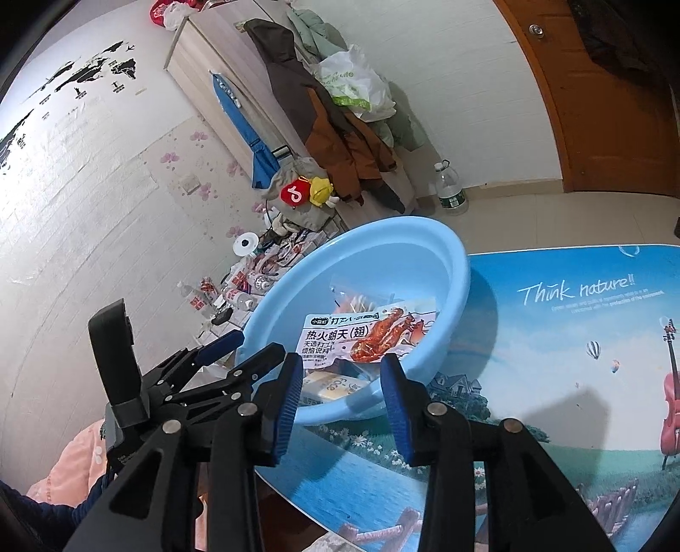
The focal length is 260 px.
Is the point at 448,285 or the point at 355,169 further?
the point at 355,169

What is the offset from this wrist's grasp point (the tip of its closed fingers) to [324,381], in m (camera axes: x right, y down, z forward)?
(-0.017, 0.052, 0.115)

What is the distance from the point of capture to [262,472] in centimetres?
24.1

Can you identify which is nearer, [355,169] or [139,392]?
[139,392]

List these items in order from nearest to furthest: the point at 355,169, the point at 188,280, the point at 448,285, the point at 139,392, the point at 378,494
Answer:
the point at 139,392 → the point at 378,494 → the point at 448,285 → the point at 355,169 → the point at 188,280

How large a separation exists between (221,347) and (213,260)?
1111 mm

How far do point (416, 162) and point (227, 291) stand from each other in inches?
52.86

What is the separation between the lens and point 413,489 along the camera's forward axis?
0.158 meters

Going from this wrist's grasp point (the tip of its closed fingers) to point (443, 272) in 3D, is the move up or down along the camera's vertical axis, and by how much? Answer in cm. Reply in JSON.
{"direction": "up", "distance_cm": 5.4}

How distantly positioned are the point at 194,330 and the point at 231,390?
1.176 m

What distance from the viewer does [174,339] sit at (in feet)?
3.487

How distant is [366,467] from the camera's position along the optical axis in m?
0.195

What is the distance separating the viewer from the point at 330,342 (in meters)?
0.277

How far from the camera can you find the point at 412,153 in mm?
1428

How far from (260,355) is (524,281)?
28.5cm

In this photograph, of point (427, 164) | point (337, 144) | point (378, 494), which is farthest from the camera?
point (427, 164)

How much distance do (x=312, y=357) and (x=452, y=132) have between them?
1.489 metres

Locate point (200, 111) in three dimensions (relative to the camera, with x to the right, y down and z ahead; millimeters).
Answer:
(-762, -975, 1007)

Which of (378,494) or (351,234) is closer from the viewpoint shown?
(378,494)

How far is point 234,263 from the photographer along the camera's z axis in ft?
4.166

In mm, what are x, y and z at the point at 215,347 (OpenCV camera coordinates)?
(-125, 57, 233)

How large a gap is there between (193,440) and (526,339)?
0.262m

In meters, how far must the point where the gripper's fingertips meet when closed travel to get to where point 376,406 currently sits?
0.051

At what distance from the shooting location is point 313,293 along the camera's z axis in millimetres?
358

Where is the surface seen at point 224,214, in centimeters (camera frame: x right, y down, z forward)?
(-60.6, -40.0, 121.1)

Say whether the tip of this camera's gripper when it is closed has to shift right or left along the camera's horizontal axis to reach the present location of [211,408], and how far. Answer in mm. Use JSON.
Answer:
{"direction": "left", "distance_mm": 85}

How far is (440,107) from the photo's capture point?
43.00 inches
